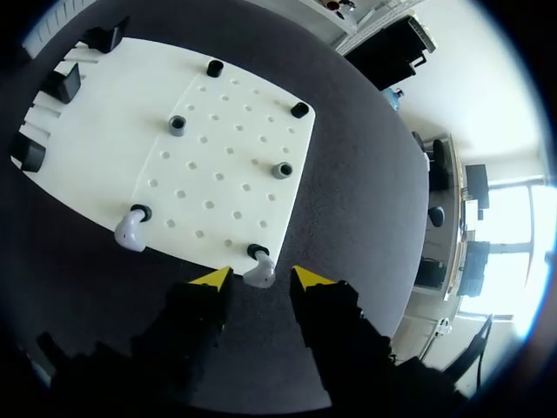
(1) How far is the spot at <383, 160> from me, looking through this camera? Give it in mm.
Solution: That's 220 millimetres.
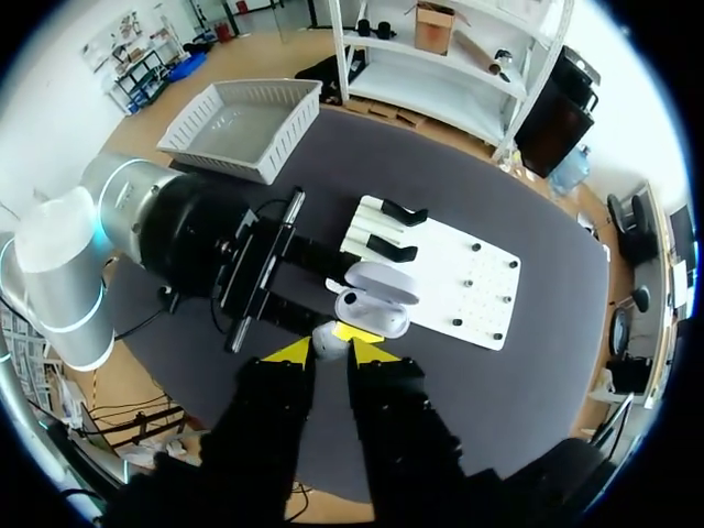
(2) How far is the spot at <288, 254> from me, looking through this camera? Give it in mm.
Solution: That's 163 millimetres.
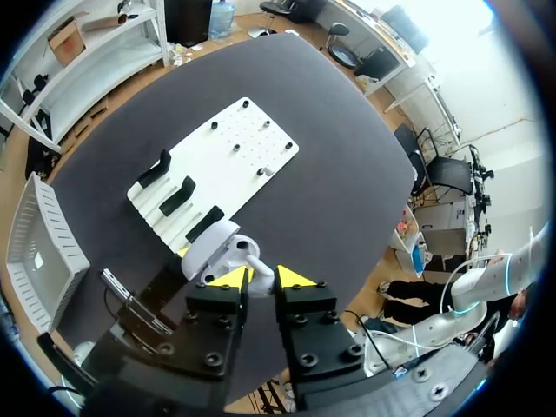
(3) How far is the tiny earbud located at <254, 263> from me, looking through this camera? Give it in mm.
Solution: That's 101 millimetres.
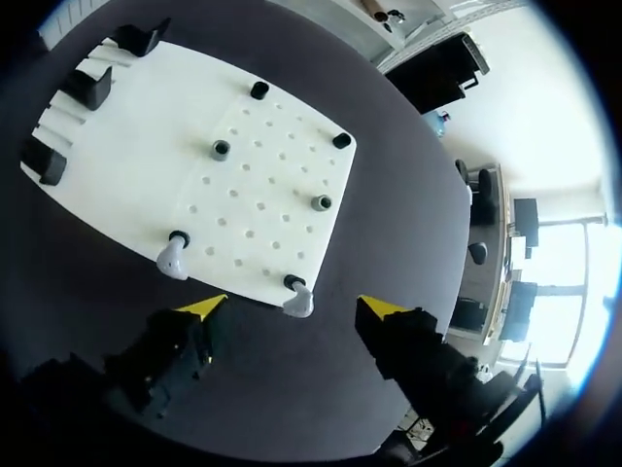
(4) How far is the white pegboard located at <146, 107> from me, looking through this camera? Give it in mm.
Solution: That's 98 millimetres.
